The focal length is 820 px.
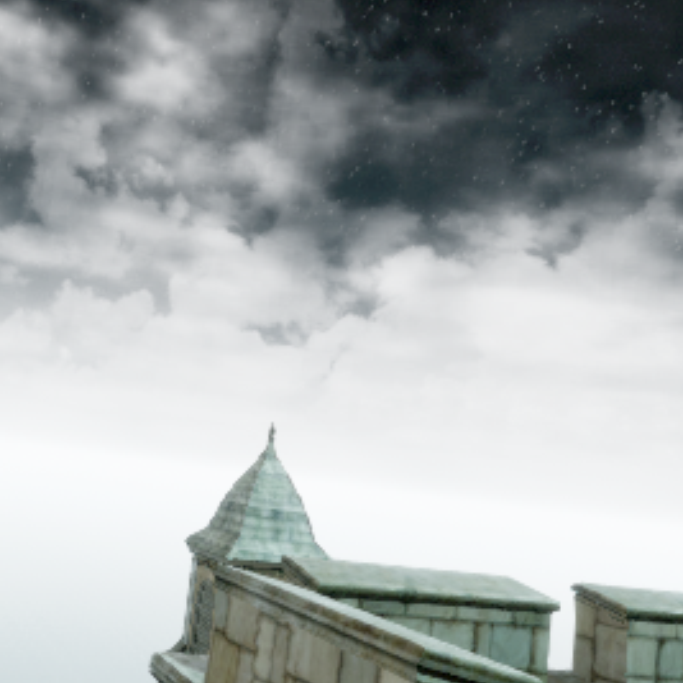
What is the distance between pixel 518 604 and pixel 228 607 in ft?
9.78

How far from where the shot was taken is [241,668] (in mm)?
5015

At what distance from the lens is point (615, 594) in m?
8.33

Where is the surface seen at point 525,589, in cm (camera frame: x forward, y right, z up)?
(769, 156, -226)

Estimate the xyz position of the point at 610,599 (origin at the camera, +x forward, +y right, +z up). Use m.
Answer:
(8.10, 2.40, -2.44)

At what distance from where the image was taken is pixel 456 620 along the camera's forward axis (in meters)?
7.00

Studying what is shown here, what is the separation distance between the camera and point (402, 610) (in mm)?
6733

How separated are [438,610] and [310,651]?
2.76 meters

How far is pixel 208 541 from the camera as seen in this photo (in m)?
39.8

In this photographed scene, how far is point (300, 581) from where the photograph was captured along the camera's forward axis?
668cm

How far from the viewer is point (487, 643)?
7.11 meters

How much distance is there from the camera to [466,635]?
7022mm

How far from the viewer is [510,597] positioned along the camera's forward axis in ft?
23.9

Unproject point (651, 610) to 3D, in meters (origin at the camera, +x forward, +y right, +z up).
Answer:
(8.06, 2.74, -2.51)
